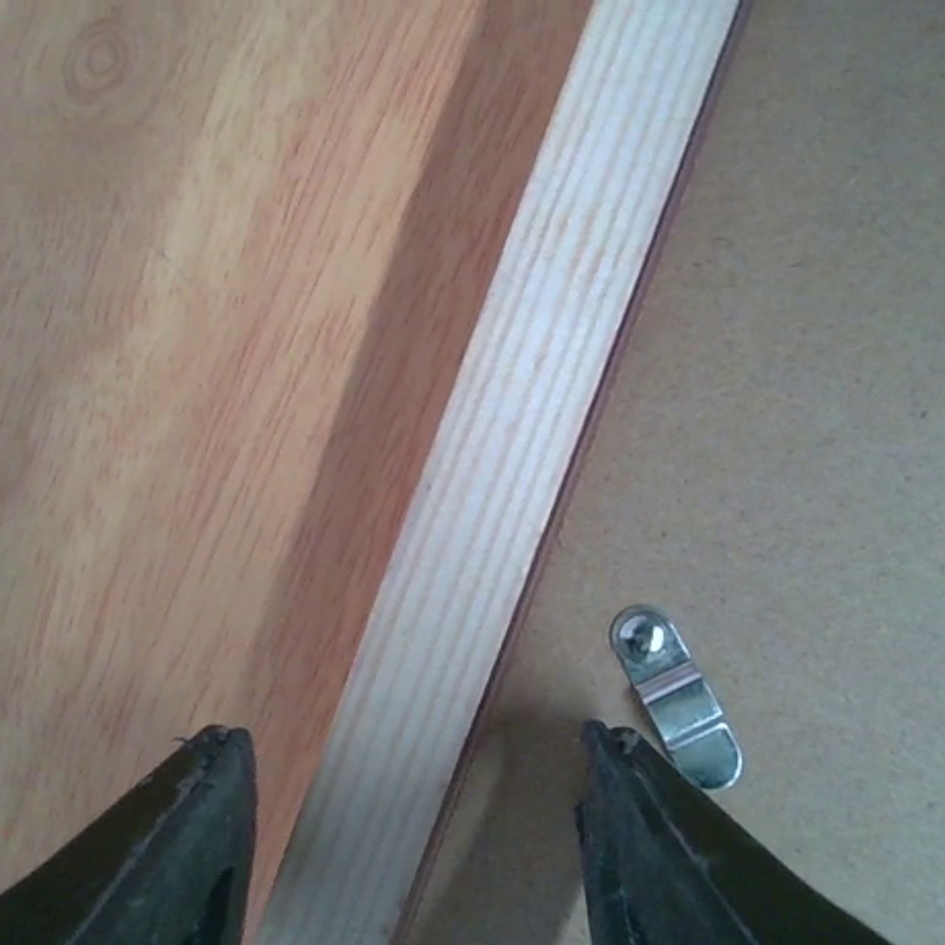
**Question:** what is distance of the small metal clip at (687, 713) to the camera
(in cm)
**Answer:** It's 9.8 centimetres away.

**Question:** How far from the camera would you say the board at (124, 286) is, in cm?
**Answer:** The depth is 11.8 centimetres.

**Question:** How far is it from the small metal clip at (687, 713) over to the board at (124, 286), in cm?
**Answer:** I get 9.7 centimetres.

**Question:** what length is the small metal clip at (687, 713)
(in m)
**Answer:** That's around 0.024 metres.

